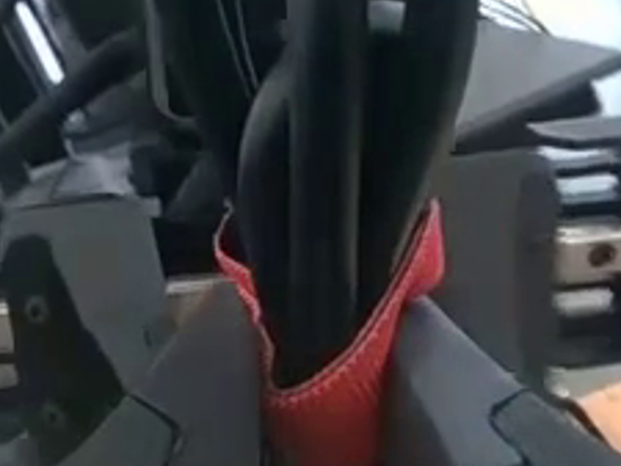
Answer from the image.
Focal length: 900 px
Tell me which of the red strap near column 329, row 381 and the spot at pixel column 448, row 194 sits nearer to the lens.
the red strap near column 329, row 381

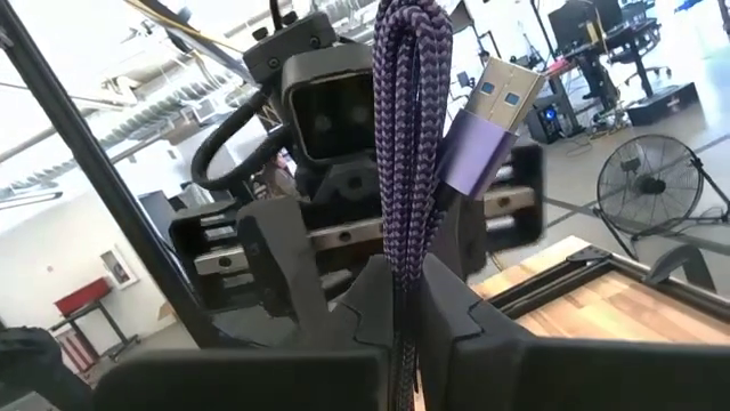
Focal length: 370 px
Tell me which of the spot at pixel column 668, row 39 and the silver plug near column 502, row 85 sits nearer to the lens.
the silver plug near column 502, row 85

